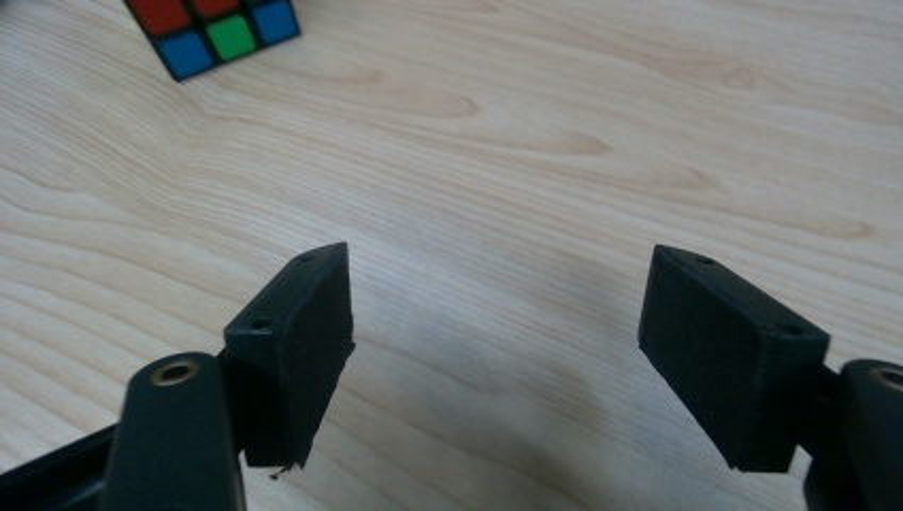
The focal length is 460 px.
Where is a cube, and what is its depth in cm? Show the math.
Position in the image: (201, 33)
Edges: (150, 40), (286, 40)
Size in the image = 286 - 150 = 136 px
Actual size ≈ 5.0 cm
Depth = focal length · actual size / size in the image = 460 · 5.0 / 136 = 16.9 cm
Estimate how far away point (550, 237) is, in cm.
14.3
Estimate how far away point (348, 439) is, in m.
0.113
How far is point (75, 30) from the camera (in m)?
0.203
